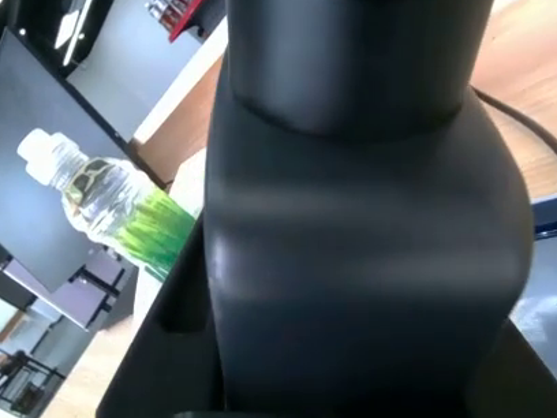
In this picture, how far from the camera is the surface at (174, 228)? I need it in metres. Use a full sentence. Seen from the camera, the surface at (174, 228) lies at a depth of 0.373 metres.
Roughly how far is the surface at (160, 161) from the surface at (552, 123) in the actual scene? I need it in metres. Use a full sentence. The segment joining the surface at (160, 161) and the surface at (552, 123) has a length of 0.492 metres.
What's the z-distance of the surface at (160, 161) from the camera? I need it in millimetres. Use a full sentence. The surface at (160, 161) sits 634 millimetres from the camera.
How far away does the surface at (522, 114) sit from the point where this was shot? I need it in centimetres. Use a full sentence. The distance between the lens and the surface at (522, 114) is 28.4 centimetres.
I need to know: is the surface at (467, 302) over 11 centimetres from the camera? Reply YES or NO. NO
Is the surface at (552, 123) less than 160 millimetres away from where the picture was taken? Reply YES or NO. NO
